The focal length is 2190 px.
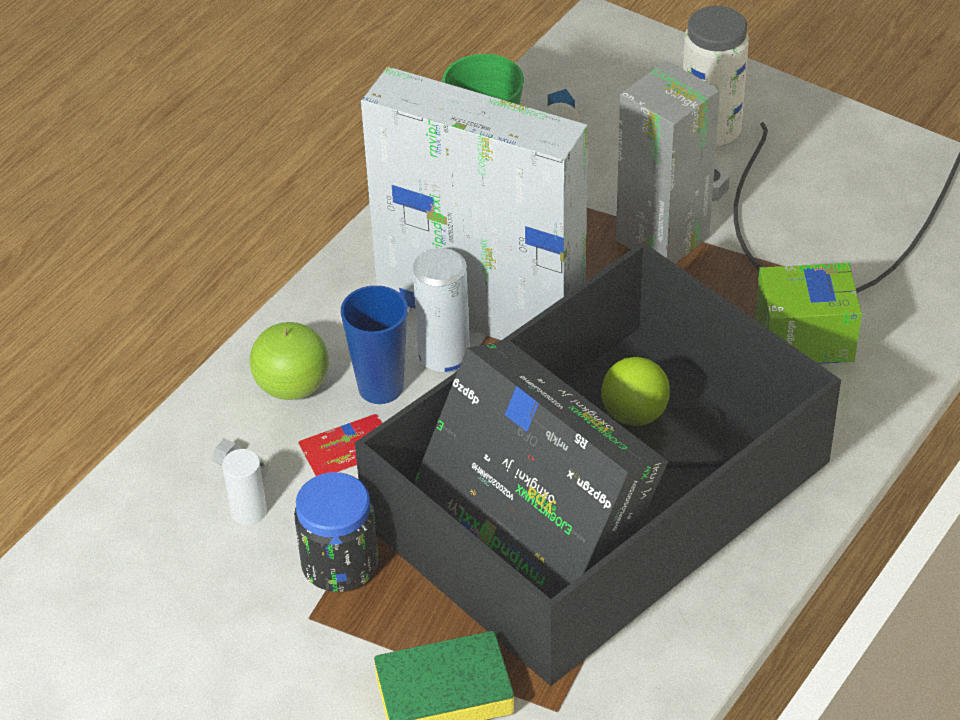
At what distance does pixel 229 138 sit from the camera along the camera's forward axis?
3502 mm

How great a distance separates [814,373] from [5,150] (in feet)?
5.964

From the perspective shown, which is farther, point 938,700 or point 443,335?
point 443,335

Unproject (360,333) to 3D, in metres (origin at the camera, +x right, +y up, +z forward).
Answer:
(-0.116, 0.026, 2.125)

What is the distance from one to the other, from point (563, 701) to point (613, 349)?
0.430m

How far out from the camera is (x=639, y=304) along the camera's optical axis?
2.240m

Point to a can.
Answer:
(441, 308)

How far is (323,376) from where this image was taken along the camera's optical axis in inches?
86.47

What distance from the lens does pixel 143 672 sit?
199.8 cm

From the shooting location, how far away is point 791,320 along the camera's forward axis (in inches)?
85.86

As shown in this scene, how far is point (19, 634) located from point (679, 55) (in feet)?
3.455

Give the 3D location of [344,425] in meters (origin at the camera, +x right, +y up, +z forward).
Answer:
(-0.136, -0.066, 2.193)

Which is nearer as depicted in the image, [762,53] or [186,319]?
[186,319]

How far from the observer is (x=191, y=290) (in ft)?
10.734

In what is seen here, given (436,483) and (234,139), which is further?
(234,139)

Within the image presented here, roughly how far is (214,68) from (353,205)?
416mm

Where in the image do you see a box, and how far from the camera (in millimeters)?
(812, 309), 2184 millimeters

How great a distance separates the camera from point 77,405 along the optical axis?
3121 millimetres

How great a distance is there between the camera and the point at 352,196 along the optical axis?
340.2 centimetres
